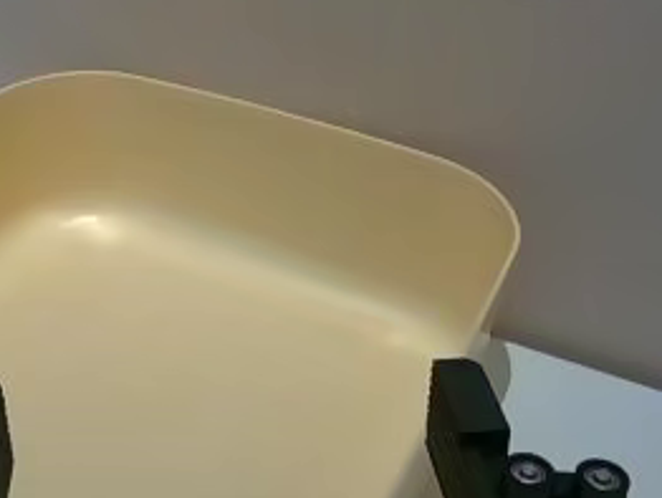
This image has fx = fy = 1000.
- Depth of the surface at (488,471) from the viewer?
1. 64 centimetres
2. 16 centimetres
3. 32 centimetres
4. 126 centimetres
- 2
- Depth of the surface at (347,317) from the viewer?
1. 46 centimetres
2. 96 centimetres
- 1
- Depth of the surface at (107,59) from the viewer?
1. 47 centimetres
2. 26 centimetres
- 1
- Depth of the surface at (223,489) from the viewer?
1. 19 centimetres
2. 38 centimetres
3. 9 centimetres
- 2
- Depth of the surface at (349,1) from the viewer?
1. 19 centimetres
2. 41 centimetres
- 2
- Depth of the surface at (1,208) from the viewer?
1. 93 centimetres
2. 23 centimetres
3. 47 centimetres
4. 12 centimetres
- 3
